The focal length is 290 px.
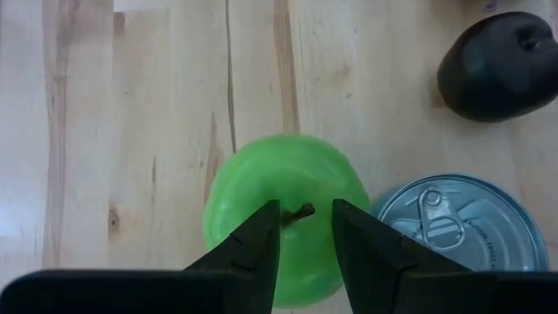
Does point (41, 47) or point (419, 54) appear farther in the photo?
point (41, 47)

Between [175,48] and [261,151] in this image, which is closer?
[261,151]

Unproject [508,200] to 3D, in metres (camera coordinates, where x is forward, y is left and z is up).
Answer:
(0.141, -0.116, -0.022)

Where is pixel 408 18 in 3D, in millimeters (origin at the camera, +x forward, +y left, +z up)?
(197, -90, 97)

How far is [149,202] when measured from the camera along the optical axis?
0.612 ft

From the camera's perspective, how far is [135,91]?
0.659 feet

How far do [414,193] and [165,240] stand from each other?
0.497ft

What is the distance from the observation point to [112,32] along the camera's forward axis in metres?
0.210

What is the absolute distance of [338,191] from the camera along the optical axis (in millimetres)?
114

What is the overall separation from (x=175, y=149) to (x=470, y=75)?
0.589ft

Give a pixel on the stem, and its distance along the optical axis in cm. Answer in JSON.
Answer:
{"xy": [302, 211], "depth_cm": 11.0}

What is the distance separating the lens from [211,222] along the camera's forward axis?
0.117 metres

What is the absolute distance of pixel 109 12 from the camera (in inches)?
8.40

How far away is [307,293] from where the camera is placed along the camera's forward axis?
111mm

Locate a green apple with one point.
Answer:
(284, 218)

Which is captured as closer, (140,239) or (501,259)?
(501,259)

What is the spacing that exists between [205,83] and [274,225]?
0.144 metres

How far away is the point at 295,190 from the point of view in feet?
0.367

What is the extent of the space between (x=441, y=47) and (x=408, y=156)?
7.9cm
